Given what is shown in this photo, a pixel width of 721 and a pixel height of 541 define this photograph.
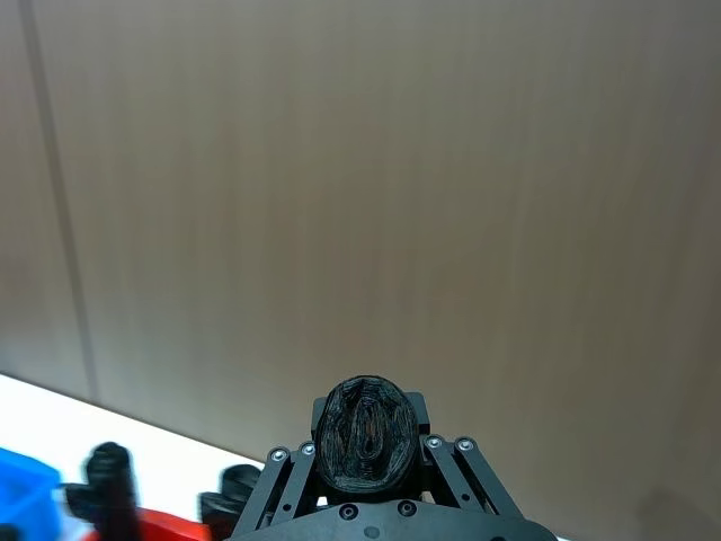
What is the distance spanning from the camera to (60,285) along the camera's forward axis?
0.619 m

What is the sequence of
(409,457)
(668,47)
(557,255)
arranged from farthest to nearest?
(557,255), (668,47), (409,457)

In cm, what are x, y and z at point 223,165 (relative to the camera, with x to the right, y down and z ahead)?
(-14.4, -11.3, 47.4)

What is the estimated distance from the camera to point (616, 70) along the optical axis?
0.324 m

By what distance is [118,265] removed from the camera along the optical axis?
0.569 m

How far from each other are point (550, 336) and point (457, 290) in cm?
9.1

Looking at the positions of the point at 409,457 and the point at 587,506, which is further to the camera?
the point at 587,506

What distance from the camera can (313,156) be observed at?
17.09 inches

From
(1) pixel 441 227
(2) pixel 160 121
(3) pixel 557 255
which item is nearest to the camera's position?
(3) pixel 557 255

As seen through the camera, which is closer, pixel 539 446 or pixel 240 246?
pixel 539 446

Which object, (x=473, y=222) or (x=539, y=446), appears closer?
(x=473, y=222)

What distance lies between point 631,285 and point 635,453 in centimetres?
16.1

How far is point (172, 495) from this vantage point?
521 millimetres

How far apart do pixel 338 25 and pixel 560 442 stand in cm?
43.8

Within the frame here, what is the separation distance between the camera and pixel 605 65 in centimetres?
32.6

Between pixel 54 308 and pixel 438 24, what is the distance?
63.0 centimetres

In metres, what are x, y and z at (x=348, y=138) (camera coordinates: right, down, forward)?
(-0.009, -0.125, 0.416)

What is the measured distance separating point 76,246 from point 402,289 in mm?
448

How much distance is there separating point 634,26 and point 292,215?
12.80 inches

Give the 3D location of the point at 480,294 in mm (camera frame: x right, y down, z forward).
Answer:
(113, 22, 411)

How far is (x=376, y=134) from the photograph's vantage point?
1.329 feet

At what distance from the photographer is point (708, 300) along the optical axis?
0.344 m

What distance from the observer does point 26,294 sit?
25.60 inches
